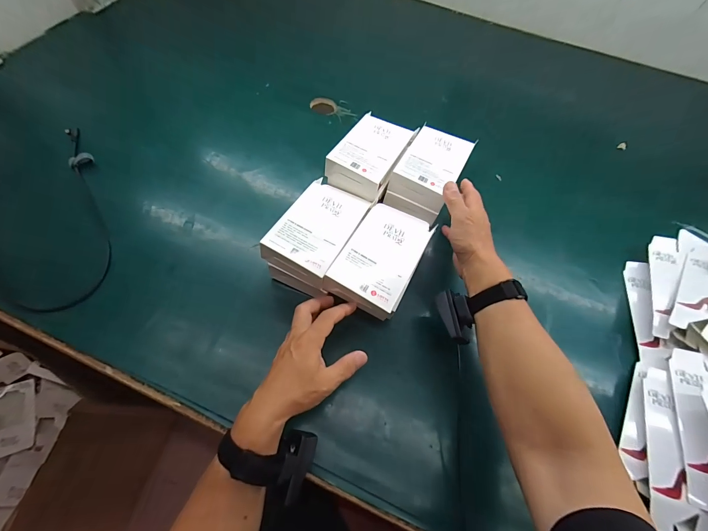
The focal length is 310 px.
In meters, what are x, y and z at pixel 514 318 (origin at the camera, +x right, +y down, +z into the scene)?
(0.179, 0.059, 0.349)

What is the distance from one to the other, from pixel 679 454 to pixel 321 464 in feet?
1.358

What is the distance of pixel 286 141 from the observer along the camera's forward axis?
2.081 ft

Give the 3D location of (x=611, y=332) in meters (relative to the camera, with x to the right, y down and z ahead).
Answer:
(0.391, 0.101, 0.476)

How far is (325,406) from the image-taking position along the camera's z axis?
396 mm

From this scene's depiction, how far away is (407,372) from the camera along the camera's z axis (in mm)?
437

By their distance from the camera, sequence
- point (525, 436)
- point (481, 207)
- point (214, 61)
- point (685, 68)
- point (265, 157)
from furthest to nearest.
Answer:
point (685, 68), point (214, 61), point (265, 157), point (481, 207), point (525, 436)

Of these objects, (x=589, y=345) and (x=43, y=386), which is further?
(x=43, y=386)

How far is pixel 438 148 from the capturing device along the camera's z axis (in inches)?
20.82

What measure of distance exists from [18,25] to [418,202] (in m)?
0.997

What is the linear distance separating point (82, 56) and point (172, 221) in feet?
1.950

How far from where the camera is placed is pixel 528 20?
91.4 cm

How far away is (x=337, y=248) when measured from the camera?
420 millimetres

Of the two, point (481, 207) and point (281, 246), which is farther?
point (481, 207)

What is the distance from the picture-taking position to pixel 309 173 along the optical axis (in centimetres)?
59.3

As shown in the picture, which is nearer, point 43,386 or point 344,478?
point 344,478

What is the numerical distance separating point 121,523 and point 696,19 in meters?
1.965

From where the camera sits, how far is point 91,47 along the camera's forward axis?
761 mm

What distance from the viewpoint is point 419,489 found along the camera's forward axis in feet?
1.220

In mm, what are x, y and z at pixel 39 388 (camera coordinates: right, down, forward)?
(-875, 344, 876)

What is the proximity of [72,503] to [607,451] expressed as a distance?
1008 mm

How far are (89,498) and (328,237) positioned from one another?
88.1 cm

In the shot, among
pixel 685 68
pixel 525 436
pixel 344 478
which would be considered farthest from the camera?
pixel 685 68
